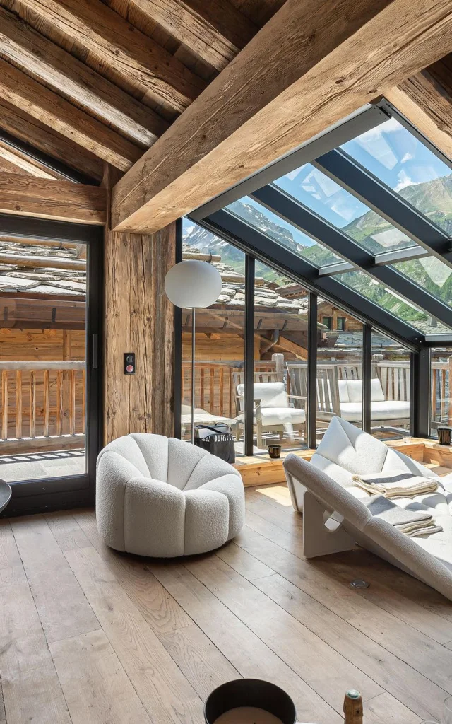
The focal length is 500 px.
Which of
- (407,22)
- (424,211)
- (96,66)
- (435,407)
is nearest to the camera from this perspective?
(407,22)

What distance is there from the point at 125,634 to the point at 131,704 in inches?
17.5

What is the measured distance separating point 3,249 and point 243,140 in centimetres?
227

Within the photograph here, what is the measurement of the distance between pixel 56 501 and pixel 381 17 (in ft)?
12.0

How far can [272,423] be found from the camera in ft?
16.4

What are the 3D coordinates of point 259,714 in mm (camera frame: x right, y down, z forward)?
(71, 746, 1050)

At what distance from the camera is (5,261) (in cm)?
375

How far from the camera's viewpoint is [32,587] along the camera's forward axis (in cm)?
259

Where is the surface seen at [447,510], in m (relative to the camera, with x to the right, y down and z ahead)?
(1.48, 0.99, 3.31)

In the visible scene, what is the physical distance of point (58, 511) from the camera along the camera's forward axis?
3850 millimetres

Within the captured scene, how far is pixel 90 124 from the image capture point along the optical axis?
3457 millimetres

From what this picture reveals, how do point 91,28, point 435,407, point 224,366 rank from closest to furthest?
point 91,28 < point 224,366 < point 435,407

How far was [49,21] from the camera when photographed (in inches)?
105

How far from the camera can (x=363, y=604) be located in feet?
7.95

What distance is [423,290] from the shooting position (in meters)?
4.80

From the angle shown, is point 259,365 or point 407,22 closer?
point 407,22

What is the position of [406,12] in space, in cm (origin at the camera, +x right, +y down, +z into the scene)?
(53, -103, 147)

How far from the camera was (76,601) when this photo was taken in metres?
2.45

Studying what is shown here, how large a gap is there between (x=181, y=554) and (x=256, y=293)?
2714mm

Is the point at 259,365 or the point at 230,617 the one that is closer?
the point at 230,617

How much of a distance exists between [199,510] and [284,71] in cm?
224

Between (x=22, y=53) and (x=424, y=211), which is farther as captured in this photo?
(x=424, y=211)

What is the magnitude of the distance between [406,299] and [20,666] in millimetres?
4345
